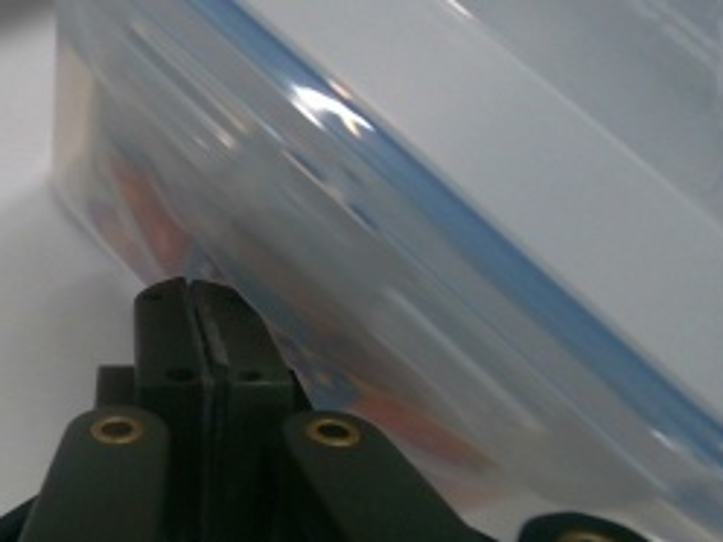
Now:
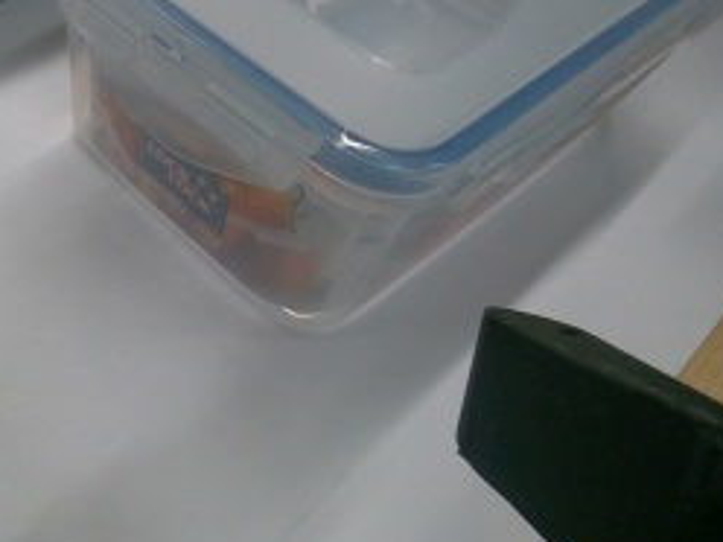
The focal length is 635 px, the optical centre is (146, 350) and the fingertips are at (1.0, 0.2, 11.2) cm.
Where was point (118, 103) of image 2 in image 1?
[149, 188]
